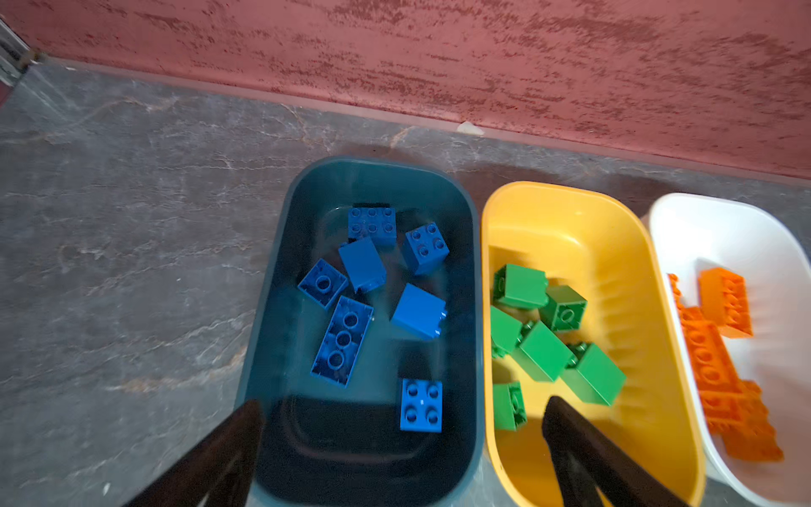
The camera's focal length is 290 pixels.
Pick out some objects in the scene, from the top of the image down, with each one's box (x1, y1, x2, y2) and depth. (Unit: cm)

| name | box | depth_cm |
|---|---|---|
| dark blue bin | [237, 157, 484, 506] | 23.4 |
| yellow bin | [482, 182, 705, 507] | 31.4 |
| blue toy brick | [348, 207, 397, 246] | 28.5 |
| blue toy brick | [402, 223, 449, 276] | 26.1 |
| blue toy brick | [339, 237, 386, 293] | 25.5 |
| blue toy brick | [298, 259, 348, 310] | 26.3 |
| green toy brick | [494, 264, 548, 309] | 26.7 |
| orange toy brick | [699, 267, 753, 338] | 30.3 |
| blue toy brick | [391, 283, 447, 340] | 24.8 |
| green toy brick | [539, 286, 587, 332] | 27.6 |
| blue toy brick | [311, 296, 373, 387] | 24.1 |
| green toy brick | [490, 305, 523, 358] | 25.2 |
| orange toy brick | [682, 319, 741, 393] | 25.8 |
| green toy brick | [511, 321, 575, 382] | 24.8 |
| green toy brick | [561, 342, 626, 406] | 24.7 |
| blue toy brick | [400, 379, 443, 433] | 21.7 |
| green toy brick | [493, 382, 527, 431] | 23.0 |

